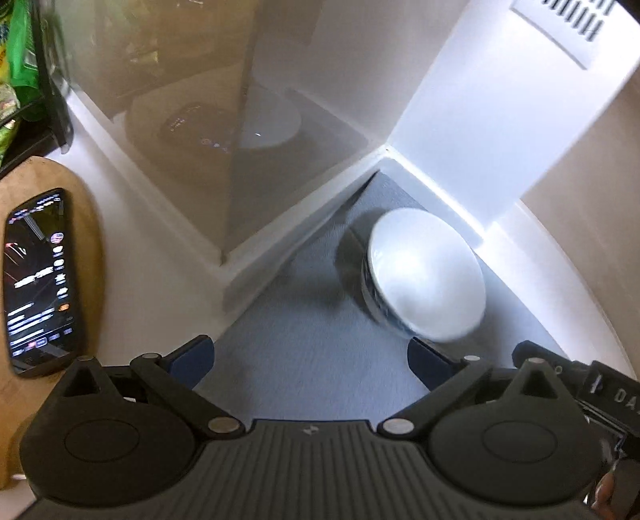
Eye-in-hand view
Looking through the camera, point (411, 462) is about 1.8 inches away.
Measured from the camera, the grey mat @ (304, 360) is 7.8 inches away.
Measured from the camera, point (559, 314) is 12.3 inches away.
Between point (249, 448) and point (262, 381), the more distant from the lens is point (262, 381).
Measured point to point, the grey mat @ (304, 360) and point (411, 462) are 6.1 inches apart.
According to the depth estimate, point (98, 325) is 6.6 inches from the camera.
